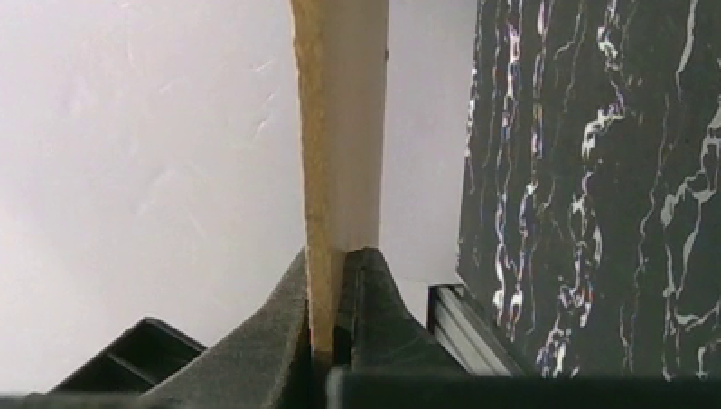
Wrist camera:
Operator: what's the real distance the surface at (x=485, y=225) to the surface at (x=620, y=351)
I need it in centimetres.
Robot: 25.4
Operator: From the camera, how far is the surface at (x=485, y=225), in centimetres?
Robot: 75.9
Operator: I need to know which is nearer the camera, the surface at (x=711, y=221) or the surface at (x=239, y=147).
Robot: surface at (x=711, y=221)
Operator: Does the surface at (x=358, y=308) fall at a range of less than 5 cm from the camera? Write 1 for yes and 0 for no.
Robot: 0
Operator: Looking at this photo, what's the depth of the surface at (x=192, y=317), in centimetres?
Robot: 86.1
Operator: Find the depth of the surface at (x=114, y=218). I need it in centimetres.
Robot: 81.4
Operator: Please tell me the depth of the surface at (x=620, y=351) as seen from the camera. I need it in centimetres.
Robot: 52.4
